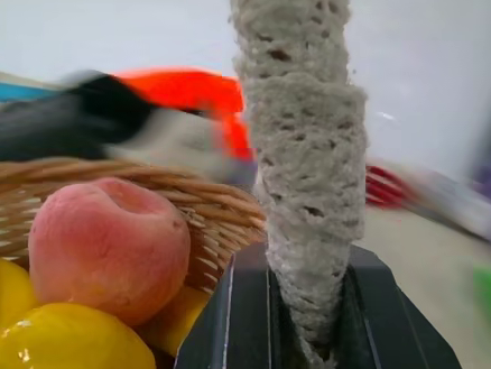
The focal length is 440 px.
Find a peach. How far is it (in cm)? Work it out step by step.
Pixel: (109, 243)
Opposite edges: (32, 227), (186, 268)
Span in the image = sqrt((186 - 32)**2 + (268 - 227)**2) = 159 px
Real span ~ 6.6 cm
Distance from the camera = focal length * real span / span in the image = 440 * 6.6 / 159 = 18.3 cm
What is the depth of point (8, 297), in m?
0.187
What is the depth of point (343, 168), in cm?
6.6
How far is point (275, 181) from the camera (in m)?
0.067
